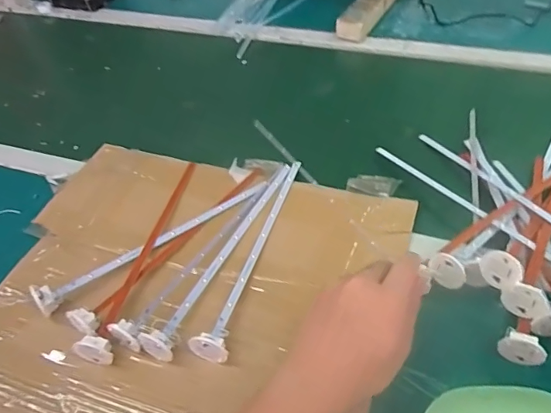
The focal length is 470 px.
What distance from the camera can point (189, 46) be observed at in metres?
0.89

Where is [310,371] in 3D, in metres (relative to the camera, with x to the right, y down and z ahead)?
(0.026, 0.122, 0.343)

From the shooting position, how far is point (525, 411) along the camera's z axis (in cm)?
37.2

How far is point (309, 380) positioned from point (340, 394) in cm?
2.4

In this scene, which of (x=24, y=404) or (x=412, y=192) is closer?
(x=24, y=404)

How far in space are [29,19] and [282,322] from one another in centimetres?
103.3

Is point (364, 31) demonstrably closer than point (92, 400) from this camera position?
No

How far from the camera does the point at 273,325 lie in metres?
0.48

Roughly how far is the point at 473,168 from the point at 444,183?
0.05 meters

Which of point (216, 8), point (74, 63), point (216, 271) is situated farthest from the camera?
point (216, 8)

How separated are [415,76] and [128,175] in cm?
48.1

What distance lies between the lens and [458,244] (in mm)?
476

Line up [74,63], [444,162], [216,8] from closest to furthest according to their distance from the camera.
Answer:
[444,162] → [74,63] → [216,8]

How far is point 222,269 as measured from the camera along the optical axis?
53.2 cm

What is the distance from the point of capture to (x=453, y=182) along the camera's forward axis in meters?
0.57

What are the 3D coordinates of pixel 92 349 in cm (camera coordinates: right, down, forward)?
(-17.8, 13.9, 46.5)

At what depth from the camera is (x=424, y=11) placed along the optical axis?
36.51 inches

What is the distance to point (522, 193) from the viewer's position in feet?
1.77

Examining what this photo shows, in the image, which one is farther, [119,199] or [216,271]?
[119,199]

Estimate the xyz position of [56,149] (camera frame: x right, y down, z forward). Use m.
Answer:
(-0.346, -0.090, 0.761)

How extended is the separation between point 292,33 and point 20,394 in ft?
2.49

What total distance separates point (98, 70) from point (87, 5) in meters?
0.27

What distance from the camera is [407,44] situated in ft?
2.70
